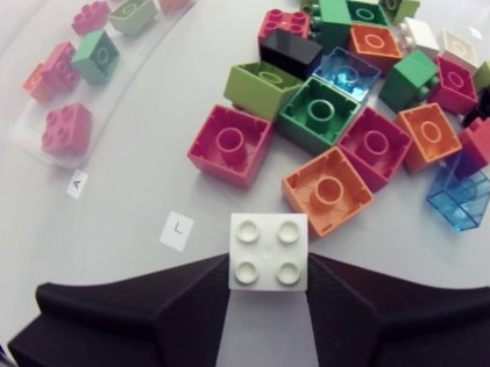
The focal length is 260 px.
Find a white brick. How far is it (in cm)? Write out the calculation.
Position in the image: (269, 251)
Edges: (229, 252), (307, 252)
Span in pixels = 307 - 229 = 78 px
Physical span: about 3.1 cm
Depth = focal length * physical span / span in pixels = 260 * 3.1 / 78 = 10.3 cm
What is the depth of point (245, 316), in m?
0.121
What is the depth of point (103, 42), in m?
0.117
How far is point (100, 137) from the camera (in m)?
0.153
